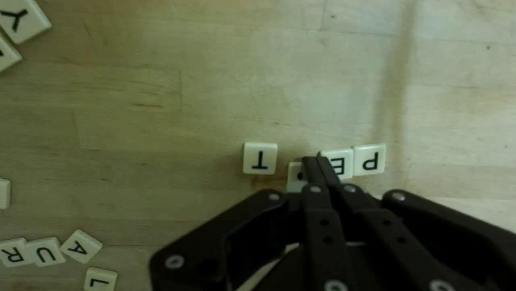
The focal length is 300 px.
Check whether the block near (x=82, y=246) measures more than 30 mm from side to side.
No.
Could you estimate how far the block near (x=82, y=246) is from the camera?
186 mm.
